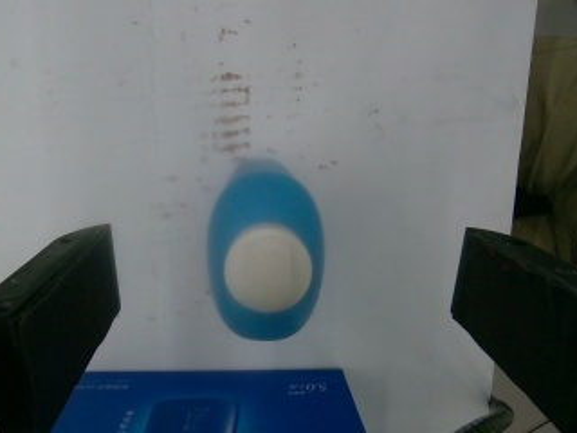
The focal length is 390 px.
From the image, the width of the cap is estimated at 1.3 inches.
